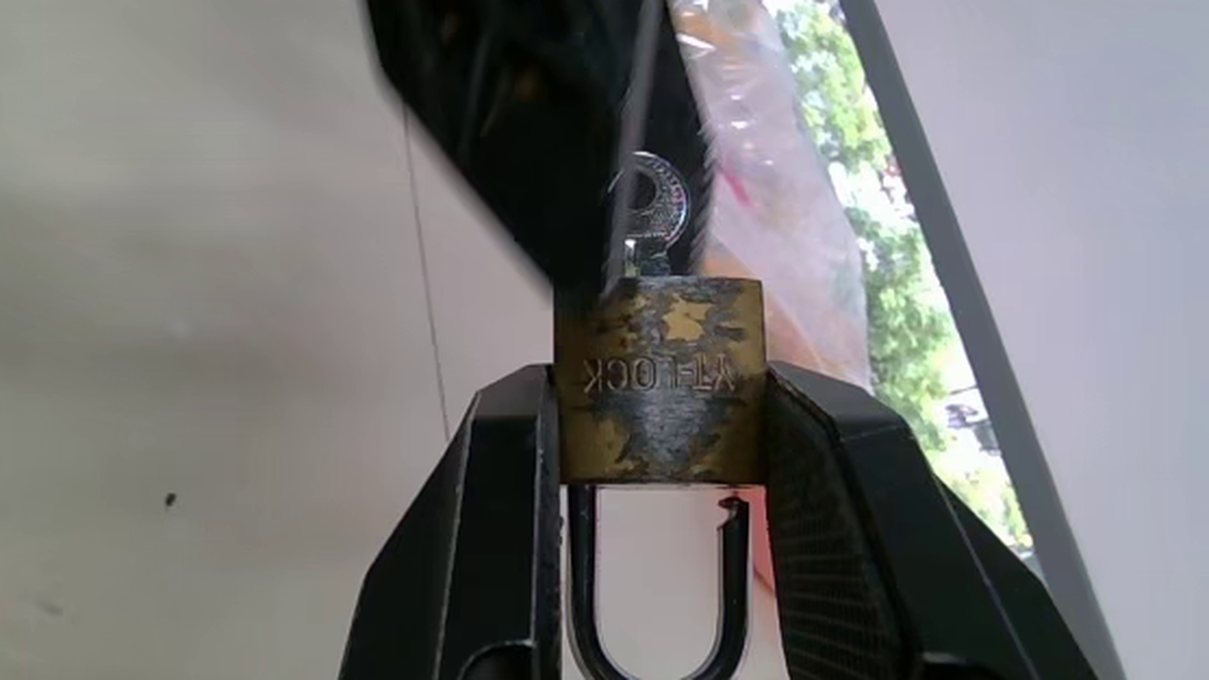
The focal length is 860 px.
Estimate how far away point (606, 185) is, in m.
0.096
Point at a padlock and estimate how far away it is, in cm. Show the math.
Location: (663, 387)
Edge pixels: (556, 381), (765, 381)
Apparent size = 765 − 556 = 209 px
Real size ≈ 2.3 cm
Distance = focal length × real size ÷ apparent size = 860 × 2.3 ÷ 209 = 9.5 cm
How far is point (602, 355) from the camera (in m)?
0.097
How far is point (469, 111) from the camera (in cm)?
9.0
